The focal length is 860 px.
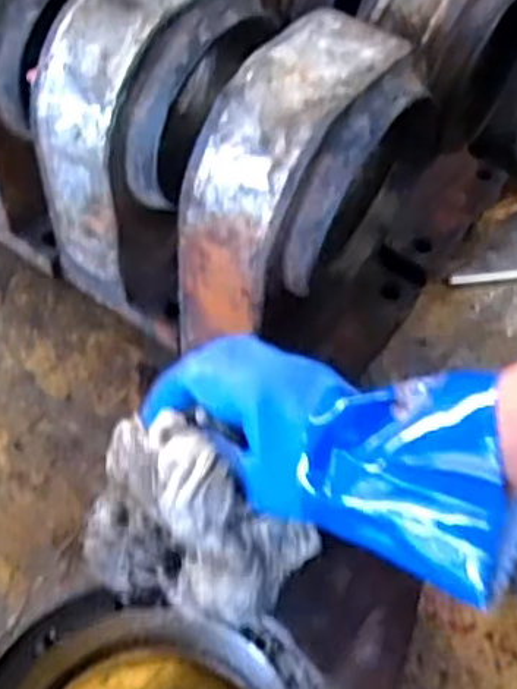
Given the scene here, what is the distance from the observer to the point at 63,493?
71.6 cm

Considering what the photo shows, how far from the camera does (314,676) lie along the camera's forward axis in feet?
1.724

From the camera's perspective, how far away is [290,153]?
56.1 centimetres

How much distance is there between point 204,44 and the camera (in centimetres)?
63.1

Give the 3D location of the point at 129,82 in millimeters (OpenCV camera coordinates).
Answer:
(-96, -194, 610)

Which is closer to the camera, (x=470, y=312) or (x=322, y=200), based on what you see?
(x=322, y=200)

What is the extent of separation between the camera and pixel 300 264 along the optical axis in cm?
61.6

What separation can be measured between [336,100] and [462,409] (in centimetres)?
23.2

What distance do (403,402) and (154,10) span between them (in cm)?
34.5

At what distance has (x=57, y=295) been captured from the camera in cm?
84.2

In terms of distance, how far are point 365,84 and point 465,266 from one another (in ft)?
1.286

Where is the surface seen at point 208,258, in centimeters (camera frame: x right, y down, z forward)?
(-3.7, -6.5, 63.3)

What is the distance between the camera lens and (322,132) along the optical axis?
0.557 metres

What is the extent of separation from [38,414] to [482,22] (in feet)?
1.696

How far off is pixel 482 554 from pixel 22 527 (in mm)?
390

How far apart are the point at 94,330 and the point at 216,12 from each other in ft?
1.078

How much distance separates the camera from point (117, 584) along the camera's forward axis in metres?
0.531

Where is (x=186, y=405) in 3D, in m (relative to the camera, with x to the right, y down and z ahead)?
(-0.043, 0.034, 0.522)

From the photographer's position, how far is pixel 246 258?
0.606 meters
